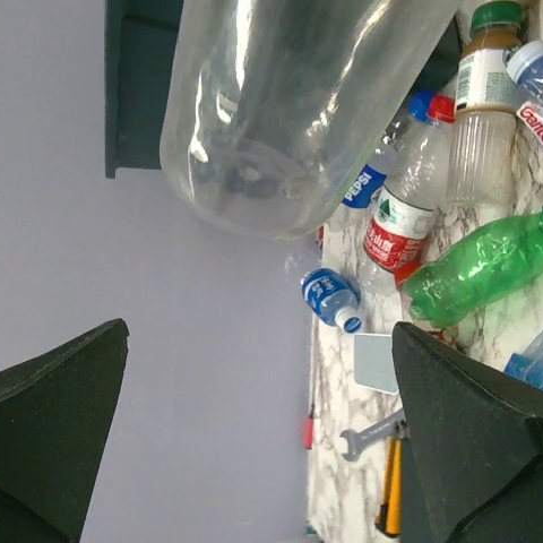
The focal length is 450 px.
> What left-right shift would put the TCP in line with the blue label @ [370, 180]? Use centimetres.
11.7 cm right
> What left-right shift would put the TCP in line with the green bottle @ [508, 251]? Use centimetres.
18.4 cm right
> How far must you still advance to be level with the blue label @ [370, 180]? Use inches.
Around 13.9 in
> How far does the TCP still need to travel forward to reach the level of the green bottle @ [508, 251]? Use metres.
Around 0.153 m
